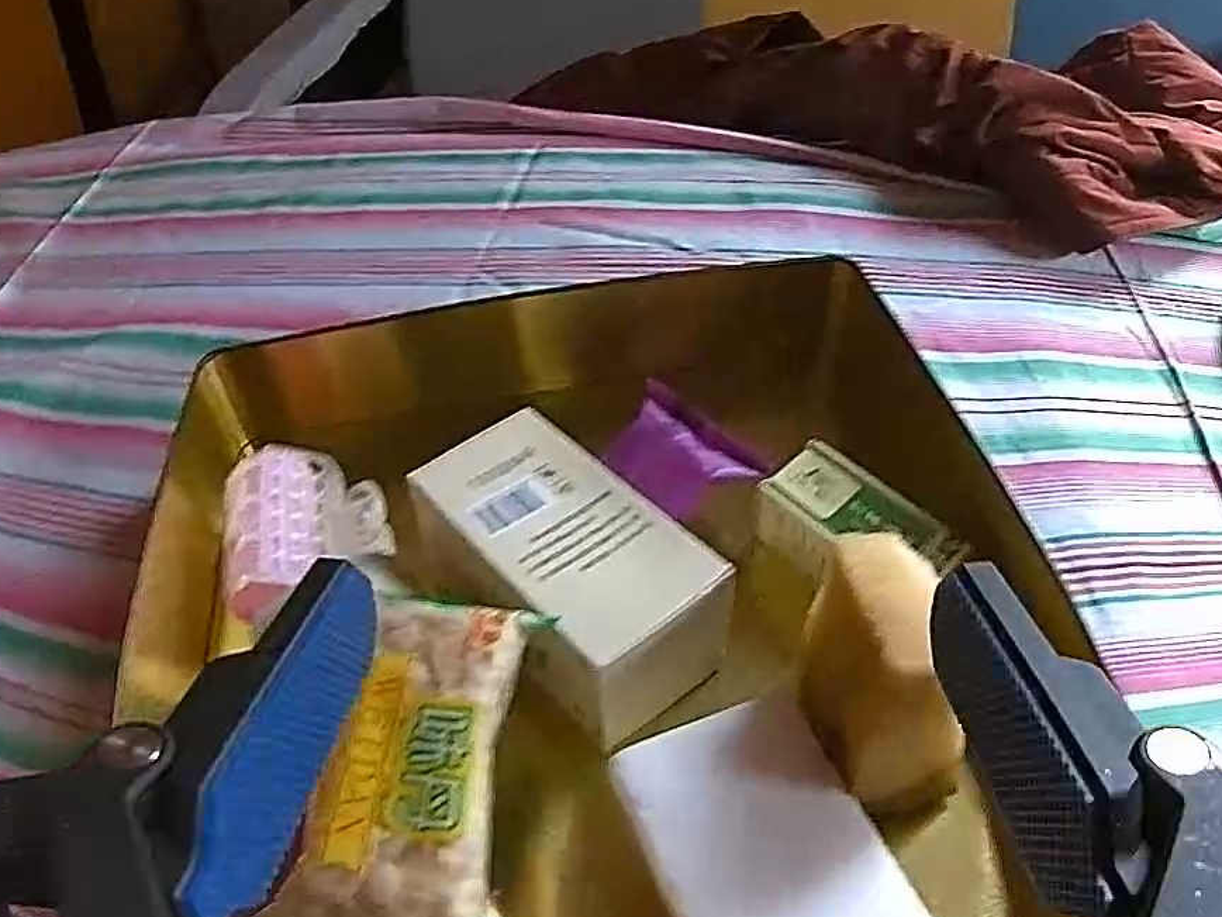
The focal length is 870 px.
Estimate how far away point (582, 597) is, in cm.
23.2
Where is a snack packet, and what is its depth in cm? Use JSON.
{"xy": [403, 788], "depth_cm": 17.7}
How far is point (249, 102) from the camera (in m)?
0.67
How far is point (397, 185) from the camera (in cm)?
51.5
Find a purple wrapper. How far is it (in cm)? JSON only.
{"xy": [670, 457], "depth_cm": 29.9}
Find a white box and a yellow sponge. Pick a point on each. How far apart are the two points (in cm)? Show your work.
White box: pixel (572, 562), depth ≈ 24.3 cm
Yellow sponge: pixel (882, 661), depth ≈ 19.6 cm
Gap in the image plane ≈ 8.0 cm
Depth gap = 24.3 - 19.6 = 4.7 cm
Straight-line distance = √(gap in the image plane² + depth gap²) = √(8.0² + 4.7²) = 9.3 cm
